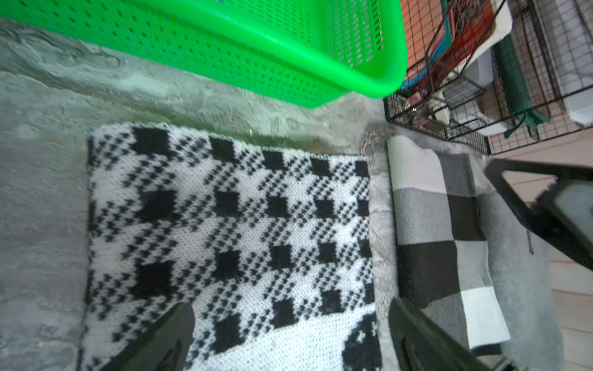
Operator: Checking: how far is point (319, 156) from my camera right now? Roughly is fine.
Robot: 19 cm.
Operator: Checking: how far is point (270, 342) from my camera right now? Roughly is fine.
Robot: 15 cm.
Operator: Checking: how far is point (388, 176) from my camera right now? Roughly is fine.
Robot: 31 cm.
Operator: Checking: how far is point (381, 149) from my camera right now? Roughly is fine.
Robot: 32 cm.
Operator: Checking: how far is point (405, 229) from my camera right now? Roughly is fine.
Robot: 29 cm.
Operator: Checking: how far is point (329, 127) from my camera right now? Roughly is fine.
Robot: 27 cm.
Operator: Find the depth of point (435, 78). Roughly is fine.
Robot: 34 cm.
